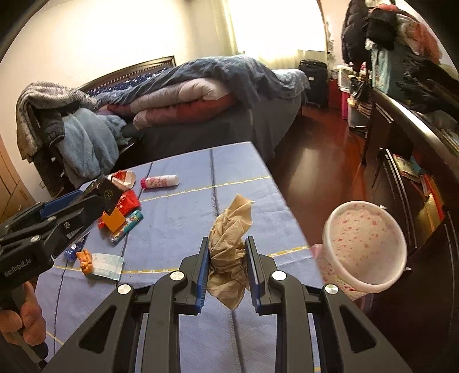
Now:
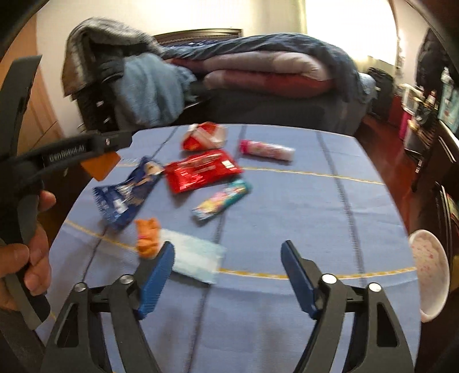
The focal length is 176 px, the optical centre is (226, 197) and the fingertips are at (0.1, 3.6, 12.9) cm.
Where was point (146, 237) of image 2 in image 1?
[84, 260]
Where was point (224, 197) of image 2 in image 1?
[124, 226]
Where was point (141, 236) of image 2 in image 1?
[81, 260]
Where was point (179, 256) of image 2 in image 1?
[100, 266]
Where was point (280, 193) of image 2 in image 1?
[164, 213]
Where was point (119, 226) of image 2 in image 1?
[73, 258]
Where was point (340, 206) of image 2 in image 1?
[212, 210]
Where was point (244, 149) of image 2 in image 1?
[143, 185]
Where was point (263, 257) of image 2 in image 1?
[147, 260]
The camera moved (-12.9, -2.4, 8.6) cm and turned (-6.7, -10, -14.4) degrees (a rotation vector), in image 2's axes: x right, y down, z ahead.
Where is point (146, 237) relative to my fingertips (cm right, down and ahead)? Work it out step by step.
Match in image 1: (84, 260)
Lens distortion: too large to triangulate
Estimated depth ≈ 16.1 cm
Right of the camera ≈ -8.0 cm
Down from the camera ≈ 4.1 cm
From the fingertips = (right, down, depth) - fingertips = (-8.0, 4.1, 16.1) - (0.1, 3.6, 12.9) = (-8.1, 0.5, 3.2) cm
Between the fingers? no
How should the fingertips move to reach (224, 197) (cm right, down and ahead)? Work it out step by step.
Match in image 1: (124, 226)
Lens distortion: too large to triangulate
Estimated depth ≈ 21.6 cm
Right of the camera = (x - centre x) × depth / focal length = (224 - 226) × 21.6 / 176 = -0.2 cm
Down from the camera = (y - centre y) × depth / focal length = (197 - 197) × 21.6 / 176 = 0.0 cm
From the fingertips = (right, down, depth) - fingertips = (-0.2, 0.0, 21.6) - (0.1, 3.6, 12.9) = (-0.3, -3.6, 8.7) cm
Between the fingers? no
